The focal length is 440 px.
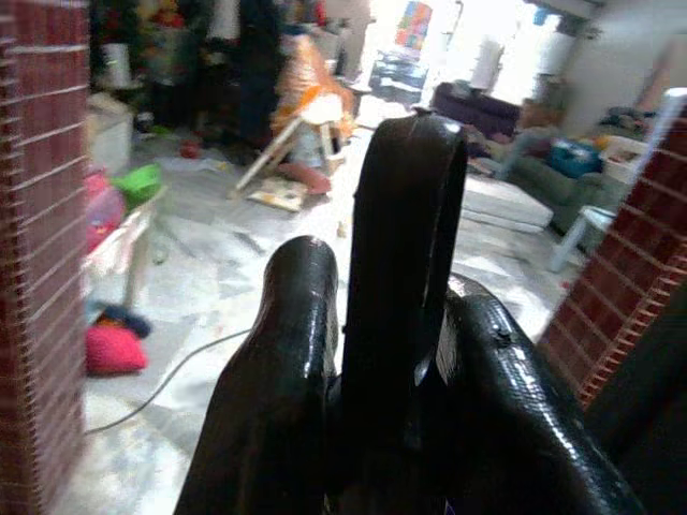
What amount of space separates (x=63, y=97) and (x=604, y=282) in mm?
873

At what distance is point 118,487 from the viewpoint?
886mm

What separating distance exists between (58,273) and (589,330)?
87.3 centimetres

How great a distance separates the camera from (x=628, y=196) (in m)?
0.733

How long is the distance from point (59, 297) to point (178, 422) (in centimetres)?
48.7

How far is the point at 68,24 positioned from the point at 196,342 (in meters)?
0.912

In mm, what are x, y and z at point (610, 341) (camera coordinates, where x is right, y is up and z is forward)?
(432, -138, 703)

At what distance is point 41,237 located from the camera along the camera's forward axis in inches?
23.47

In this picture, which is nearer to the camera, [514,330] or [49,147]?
[514,330]

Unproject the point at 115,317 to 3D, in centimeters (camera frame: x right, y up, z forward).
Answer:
(-63.5, -16.9, 121.5)

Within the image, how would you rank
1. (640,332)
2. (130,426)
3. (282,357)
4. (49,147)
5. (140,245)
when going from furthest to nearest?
1. (140,245)
2. (130,426)
3. (640,332)
4. (49,147)
5. (282,357)

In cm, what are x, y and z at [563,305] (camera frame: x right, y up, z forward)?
(41.8, -9.3, 82.8)

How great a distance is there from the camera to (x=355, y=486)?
0.227 ft

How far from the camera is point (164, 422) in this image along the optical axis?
103.4cm

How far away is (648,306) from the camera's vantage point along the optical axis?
0.653 meters

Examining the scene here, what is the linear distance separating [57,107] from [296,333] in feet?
2.164

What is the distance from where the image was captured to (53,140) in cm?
58.0

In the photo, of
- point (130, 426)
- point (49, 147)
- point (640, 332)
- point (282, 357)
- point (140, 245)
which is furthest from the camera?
point (140, 245)

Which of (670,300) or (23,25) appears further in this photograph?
(670,300)

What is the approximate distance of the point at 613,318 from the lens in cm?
70.7

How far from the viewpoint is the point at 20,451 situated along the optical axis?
27.66 inches

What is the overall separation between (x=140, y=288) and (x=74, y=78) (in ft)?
2.541
